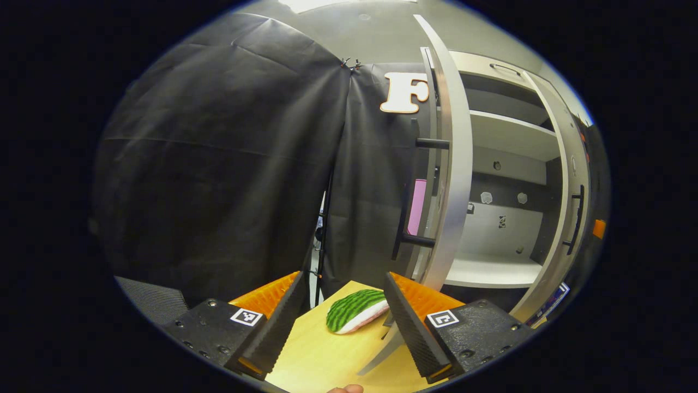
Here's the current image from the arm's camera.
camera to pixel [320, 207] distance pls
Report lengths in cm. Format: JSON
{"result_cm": 72.9}
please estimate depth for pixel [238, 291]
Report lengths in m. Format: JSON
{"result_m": 0.413}
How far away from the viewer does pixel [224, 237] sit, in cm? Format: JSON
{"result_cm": 38.5}
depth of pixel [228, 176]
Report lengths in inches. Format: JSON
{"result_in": 14.9}
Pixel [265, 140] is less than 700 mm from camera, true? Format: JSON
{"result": true}
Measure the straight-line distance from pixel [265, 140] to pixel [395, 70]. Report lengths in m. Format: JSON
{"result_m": 0.773}
